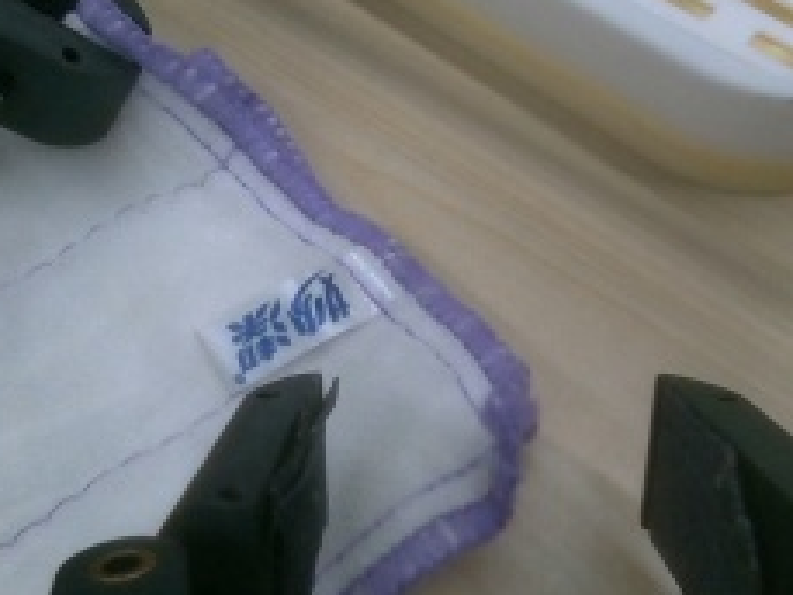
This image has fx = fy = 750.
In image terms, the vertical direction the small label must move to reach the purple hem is up.
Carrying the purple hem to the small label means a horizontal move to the right in the frame.
